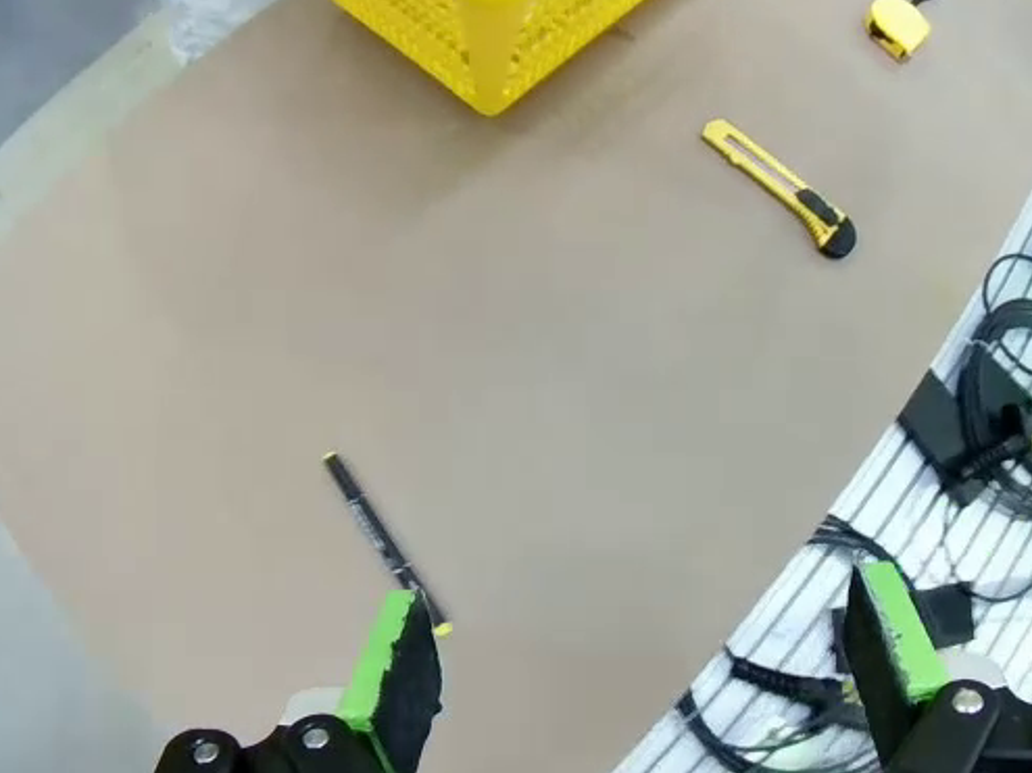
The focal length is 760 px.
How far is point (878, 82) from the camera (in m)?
0.604
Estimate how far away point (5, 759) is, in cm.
103.4
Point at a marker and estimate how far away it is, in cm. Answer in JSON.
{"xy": [357, 501], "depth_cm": 45.0}
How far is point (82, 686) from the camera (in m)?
1.114
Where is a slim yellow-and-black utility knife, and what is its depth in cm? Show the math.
Location: (828, 226)
Endpoints: (717, 122), (850, 250)
Size in the image = √((850 − 717)² + (250 − 122)²) = 185 px
Physical size ≈ 14.2 cm
Depth = focal length × physical size ÷ size in the image = 760 × 14.2 ÷ 185 = 58.3 cm
